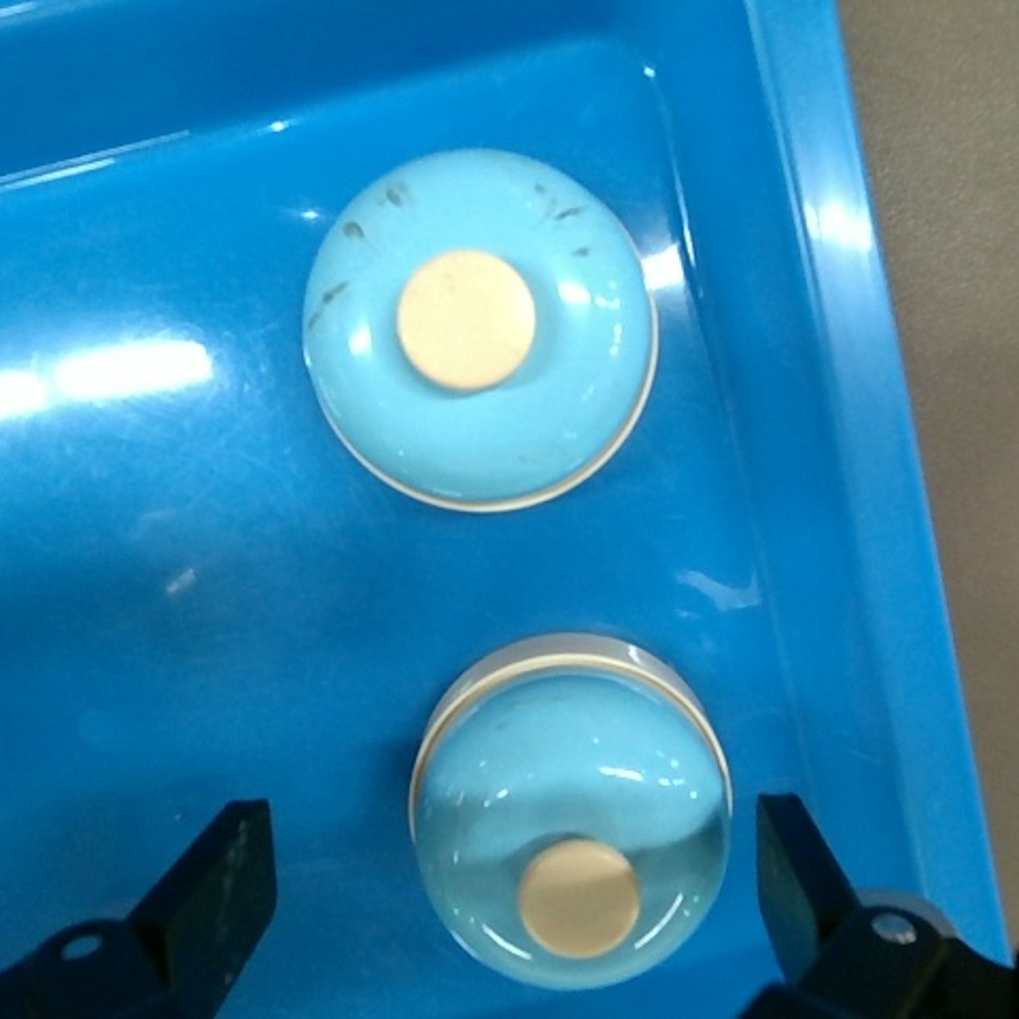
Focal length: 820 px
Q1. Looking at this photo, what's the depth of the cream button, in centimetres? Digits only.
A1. 13.5

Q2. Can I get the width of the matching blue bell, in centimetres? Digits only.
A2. 5.8

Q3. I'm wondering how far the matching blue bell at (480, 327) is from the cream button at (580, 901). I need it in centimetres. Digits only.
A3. 9.4

